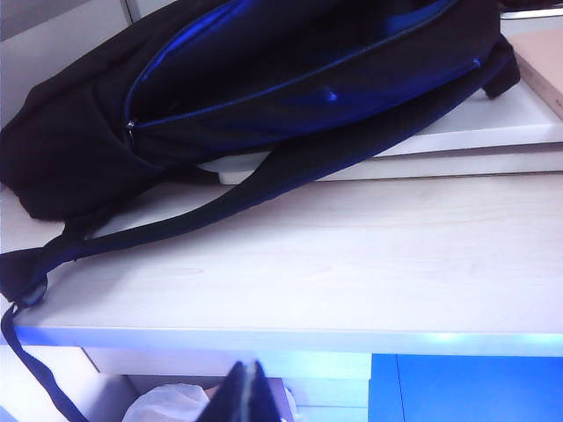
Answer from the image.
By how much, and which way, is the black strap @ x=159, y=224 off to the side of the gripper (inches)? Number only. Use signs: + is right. -3.6
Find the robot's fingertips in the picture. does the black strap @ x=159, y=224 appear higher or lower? higher
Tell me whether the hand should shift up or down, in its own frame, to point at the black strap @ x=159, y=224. down
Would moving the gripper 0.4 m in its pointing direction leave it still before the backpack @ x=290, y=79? no
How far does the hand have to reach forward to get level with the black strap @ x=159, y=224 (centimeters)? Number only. 19.4
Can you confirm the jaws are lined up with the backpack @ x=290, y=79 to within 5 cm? yes
